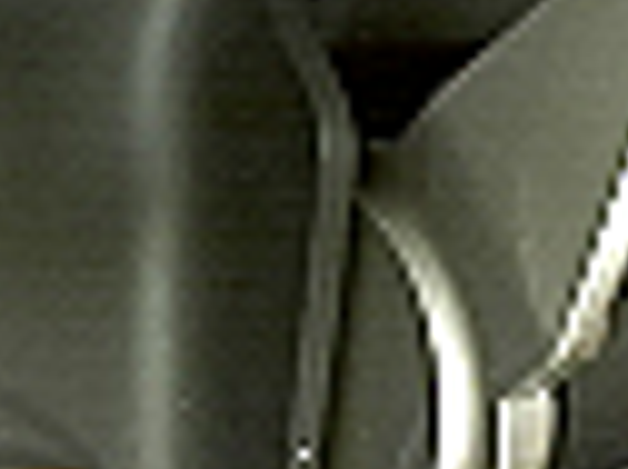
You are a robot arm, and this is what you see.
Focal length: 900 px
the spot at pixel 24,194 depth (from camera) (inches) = 9
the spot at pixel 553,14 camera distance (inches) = 8
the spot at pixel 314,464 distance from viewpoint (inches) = 11
